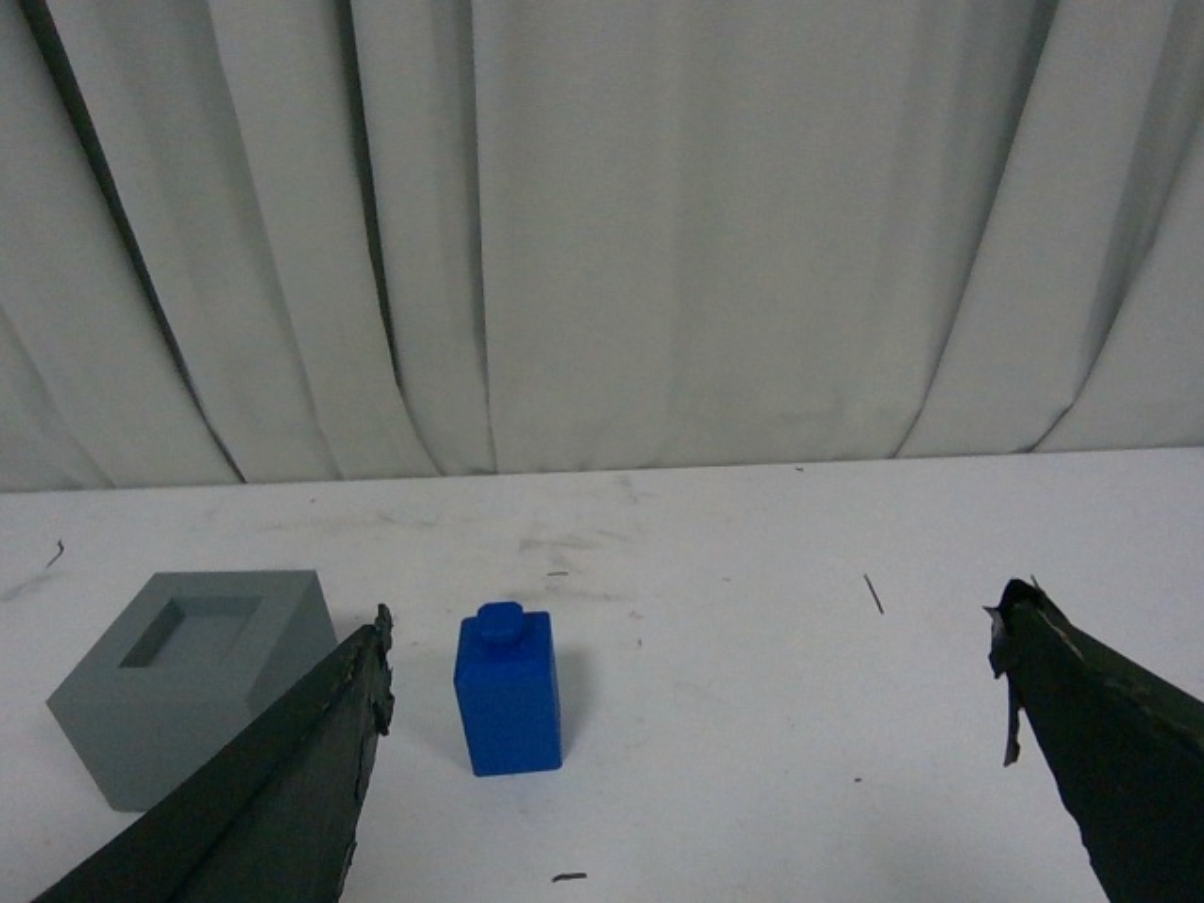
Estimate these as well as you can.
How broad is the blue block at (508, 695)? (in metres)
Approximately 0.046 m.

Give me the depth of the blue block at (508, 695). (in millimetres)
Approximately 349 mm.

